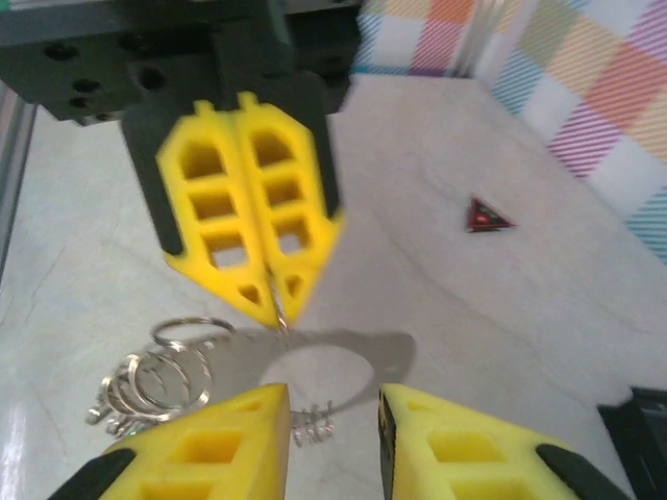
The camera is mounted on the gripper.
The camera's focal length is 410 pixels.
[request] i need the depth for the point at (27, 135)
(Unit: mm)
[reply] Its depth is about 437 mm.
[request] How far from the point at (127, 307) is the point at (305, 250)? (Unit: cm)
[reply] ~26.6 cm
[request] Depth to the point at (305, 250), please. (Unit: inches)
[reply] About 4.7 in.
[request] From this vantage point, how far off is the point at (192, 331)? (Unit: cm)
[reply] It's 32.6 cm away.
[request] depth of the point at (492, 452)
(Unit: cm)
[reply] The point at (492, 452) sits about 6.6 cm away.
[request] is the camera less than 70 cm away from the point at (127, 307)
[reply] Yes
